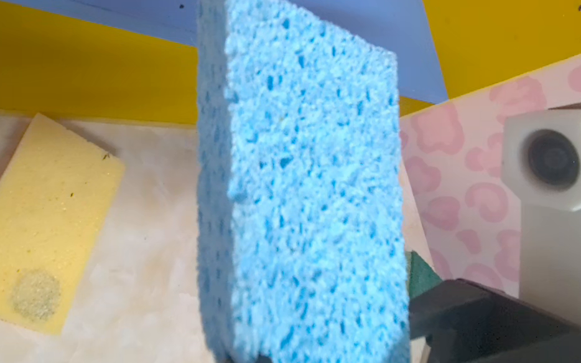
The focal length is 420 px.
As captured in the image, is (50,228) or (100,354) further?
(100,354)

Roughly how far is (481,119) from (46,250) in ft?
2.012

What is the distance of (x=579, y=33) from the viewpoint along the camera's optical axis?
38.5 cm

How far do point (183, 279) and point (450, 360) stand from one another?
22.1 centimetres

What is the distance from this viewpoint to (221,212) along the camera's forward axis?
93mm

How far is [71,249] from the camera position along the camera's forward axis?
25.9 centimetres

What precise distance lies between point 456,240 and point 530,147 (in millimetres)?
574

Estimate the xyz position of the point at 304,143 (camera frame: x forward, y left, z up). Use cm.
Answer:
(10.8, -0.3, 0.9)

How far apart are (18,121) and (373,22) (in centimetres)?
29.2

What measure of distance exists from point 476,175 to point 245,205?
655 mm

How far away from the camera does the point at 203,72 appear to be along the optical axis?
0.098 meters

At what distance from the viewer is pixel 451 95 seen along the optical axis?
458 mm

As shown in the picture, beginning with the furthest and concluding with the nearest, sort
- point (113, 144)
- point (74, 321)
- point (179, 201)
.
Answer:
point (179, 201) → point (113, 144) → point (74, 321)

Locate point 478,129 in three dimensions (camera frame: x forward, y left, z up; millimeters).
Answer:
(664, -280, 77)

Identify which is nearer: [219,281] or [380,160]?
[219,281]

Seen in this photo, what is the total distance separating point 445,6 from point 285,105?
16.58 inches

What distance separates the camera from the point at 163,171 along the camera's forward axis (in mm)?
346

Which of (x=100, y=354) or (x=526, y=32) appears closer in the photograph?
(x=100, y=354)

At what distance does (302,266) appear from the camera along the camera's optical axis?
4.16 inches

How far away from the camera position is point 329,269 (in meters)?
0.113

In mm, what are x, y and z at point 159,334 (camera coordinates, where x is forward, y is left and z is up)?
(318, 101, -107)

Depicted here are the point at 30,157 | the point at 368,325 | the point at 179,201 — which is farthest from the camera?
the point at 179,201

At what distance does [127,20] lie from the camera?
184 millimetres
